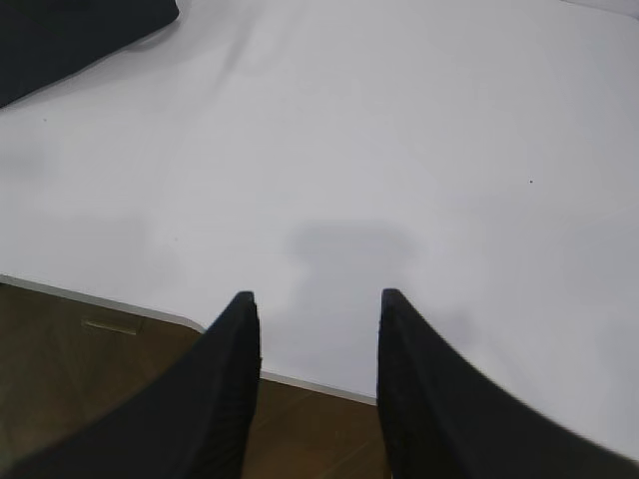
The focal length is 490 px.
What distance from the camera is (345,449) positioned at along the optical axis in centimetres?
119.8

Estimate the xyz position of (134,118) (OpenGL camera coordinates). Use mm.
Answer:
(-195, 108, -513)

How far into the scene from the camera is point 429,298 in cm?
41.2

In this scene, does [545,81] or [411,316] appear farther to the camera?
[545,81]

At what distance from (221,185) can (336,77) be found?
21.6 centimetres

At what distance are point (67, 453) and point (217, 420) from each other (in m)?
0.02

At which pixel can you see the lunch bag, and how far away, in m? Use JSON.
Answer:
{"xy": [70, 34], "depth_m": 0.487}

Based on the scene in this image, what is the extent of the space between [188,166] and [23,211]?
145 millimetres

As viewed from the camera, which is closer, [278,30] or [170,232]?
[170,232]

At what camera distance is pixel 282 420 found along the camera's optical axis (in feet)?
4.01

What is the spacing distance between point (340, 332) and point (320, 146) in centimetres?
21.0

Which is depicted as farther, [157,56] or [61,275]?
[157,56]

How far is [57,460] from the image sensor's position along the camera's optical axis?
0.195ft

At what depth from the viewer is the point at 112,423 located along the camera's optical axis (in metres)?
0.07

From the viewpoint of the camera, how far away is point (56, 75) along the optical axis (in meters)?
0.51

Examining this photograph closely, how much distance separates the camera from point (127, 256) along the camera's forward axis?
0.41m

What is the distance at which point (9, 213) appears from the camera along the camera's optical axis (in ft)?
1.40

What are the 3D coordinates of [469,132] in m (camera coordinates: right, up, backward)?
(0.164, 0.100, -0.546)
